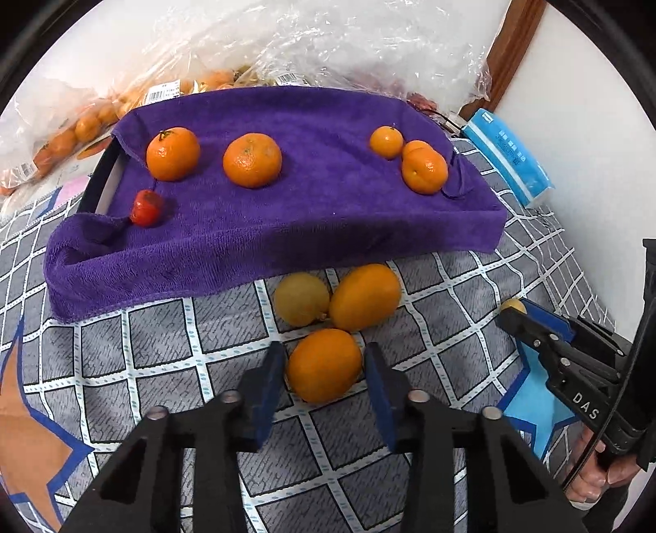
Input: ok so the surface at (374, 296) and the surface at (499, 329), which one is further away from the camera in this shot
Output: Comparing the surface at (374, 296) with the surface at (499, 329), the object at greater depth is the surface at (499, 329).
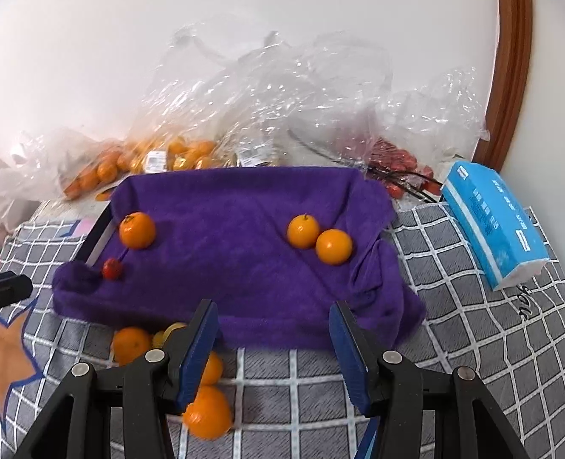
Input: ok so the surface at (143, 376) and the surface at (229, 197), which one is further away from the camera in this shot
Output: Comparing the surface at (143, 376) with the surface at (229, 197), the object at greater depth is the surface at (229, 197).
